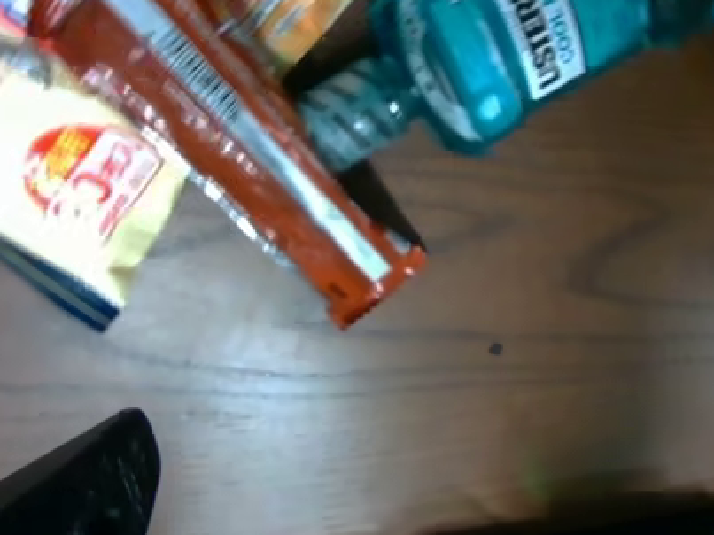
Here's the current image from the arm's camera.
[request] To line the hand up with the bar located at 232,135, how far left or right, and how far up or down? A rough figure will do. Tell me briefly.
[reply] Just 6 cm to the left and 3 cm up.
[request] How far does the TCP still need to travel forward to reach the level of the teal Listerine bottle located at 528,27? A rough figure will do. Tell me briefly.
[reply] 15 cm forward.
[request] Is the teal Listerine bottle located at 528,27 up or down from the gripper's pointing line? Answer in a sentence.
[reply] In the end effector's frame, pointing straight at the teal Listerine bottle located at 528,27 requires the gripper to move up.
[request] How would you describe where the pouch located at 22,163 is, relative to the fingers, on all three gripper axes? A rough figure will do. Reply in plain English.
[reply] 13 cm to the left, 2 cm up and 10 cm forward from the fingertips.
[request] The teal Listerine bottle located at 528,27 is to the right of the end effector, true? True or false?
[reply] True
